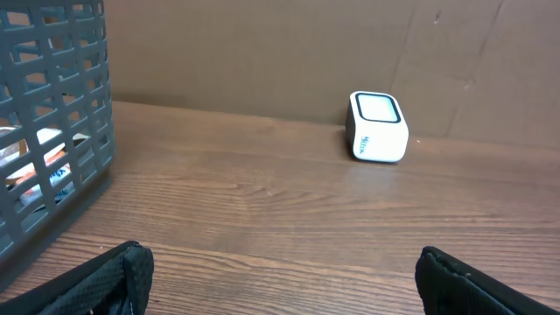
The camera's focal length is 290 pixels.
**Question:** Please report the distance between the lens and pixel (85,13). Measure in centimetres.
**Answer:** 26.8 cm

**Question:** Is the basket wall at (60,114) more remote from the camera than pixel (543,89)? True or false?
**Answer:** false

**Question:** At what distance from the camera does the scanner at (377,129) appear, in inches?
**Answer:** 18.5 in

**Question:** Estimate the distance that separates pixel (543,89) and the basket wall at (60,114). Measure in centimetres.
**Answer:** 77.6 cm

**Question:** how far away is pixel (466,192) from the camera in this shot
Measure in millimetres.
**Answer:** 436 mm

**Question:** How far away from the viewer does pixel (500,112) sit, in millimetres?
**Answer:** 579 mm

